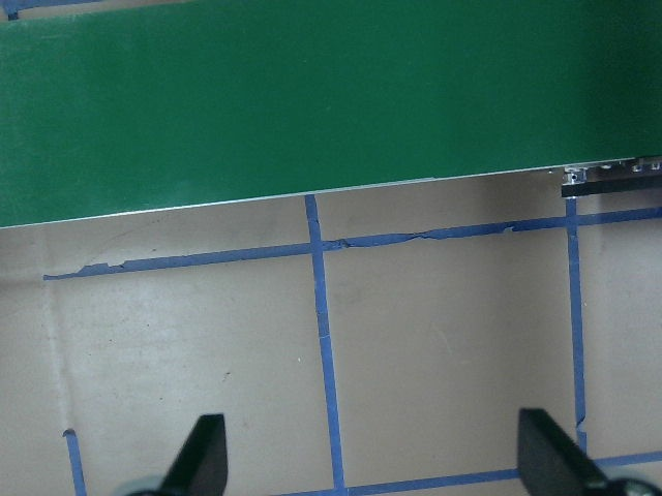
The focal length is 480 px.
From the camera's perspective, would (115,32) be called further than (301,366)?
No

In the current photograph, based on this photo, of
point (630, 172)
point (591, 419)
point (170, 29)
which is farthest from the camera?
point (591, 419)

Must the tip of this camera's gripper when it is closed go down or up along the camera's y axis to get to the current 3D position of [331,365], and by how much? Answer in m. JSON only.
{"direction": "down", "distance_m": 0.052}

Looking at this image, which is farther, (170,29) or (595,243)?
(595,243)

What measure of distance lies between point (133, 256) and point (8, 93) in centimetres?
15.9

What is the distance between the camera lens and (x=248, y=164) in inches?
14.20

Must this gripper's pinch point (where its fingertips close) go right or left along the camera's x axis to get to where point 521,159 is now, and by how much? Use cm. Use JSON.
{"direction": "right", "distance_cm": 13.1}

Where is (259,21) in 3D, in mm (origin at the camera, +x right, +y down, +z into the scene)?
(-54, -166, 351)

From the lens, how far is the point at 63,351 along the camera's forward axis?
442 millimetres

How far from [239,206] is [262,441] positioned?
224 mm

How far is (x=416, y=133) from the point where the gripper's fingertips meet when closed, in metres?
0.25

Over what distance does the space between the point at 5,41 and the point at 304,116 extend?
0.23 metres

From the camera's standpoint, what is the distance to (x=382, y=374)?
0.45 metres

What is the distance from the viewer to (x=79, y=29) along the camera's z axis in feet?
1.15

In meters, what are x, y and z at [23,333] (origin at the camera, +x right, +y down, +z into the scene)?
(-0.284, 0.078, 0.438)

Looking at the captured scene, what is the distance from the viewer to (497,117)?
0.36m

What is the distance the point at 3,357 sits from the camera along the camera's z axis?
0.44 m

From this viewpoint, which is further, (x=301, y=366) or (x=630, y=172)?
(x=301, y=366)

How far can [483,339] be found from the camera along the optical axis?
17.83 inches

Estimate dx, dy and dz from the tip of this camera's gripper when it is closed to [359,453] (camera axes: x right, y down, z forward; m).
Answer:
(0.013, 0.139, 0.301)

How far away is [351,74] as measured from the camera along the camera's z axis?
0.36 meters

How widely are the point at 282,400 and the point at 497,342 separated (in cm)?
20.9

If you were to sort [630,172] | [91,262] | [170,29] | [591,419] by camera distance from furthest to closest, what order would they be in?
[591,419] → [91,262] → [630,172] → [170,29]

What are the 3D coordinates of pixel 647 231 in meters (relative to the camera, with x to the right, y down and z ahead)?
(0.292, -0.015, 0.446)

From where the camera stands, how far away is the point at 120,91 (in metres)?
0.36

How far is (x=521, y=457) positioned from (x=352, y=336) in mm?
310

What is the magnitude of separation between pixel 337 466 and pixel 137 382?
0.675 ft
